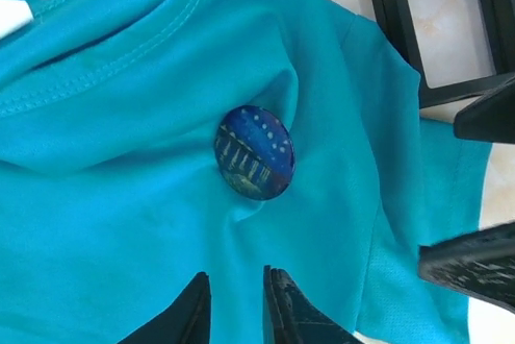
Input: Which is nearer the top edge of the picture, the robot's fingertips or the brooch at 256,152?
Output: The brooch at 256,152.
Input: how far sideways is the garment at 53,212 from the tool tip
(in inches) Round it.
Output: 3 inches left.
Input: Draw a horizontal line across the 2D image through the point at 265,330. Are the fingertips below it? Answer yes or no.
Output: No.
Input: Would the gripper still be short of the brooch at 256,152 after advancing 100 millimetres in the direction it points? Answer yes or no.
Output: No.
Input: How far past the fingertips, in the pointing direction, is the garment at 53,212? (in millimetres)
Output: 54 millimetres.
